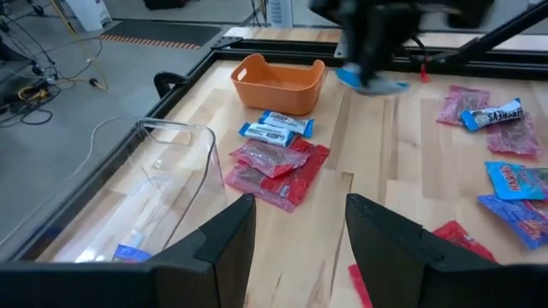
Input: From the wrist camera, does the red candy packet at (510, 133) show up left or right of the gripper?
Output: Right.
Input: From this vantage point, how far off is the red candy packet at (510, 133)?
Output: 0.401 m.
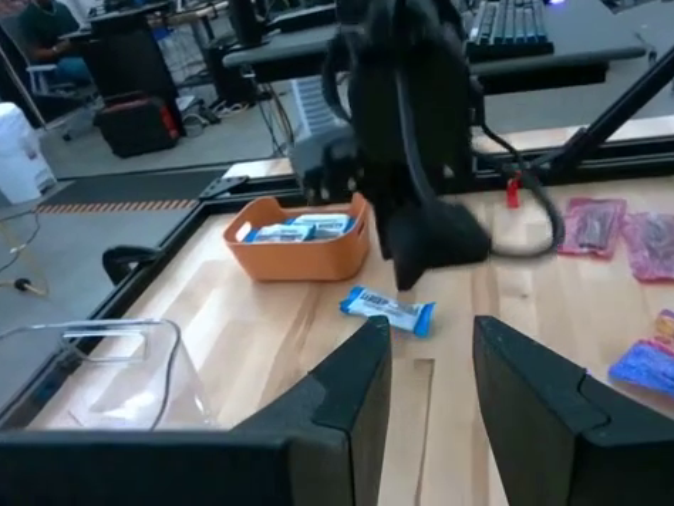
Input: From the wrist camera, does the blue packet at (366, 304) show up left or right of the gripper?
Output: Left.
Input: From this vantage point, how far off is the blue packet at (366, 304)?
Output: 0.446 m.
